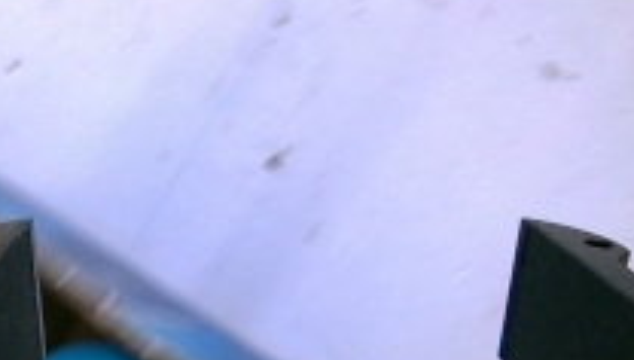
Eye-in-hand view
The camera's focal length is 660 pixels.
- sensor-to-point <230, 279> distance: 0.330 meters
- range point <394, 358> to point <364, 251>: 0.054 meters
- depth to point <394, 358>: 0.324 meters
- depth reading for point <272, 19>: 0.359 meters
